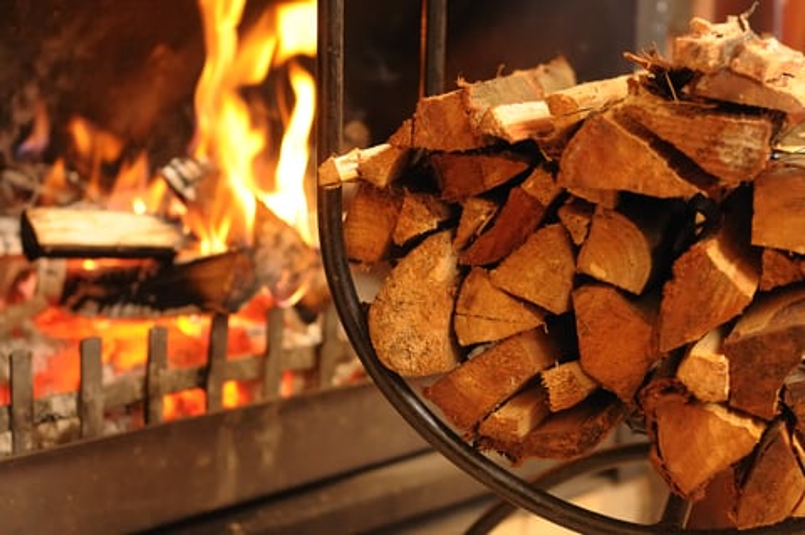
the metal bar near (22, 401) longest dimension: 14 cm
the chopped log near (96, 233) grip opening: 7 cm
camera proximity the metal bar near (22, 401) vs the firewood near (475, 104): the firewood
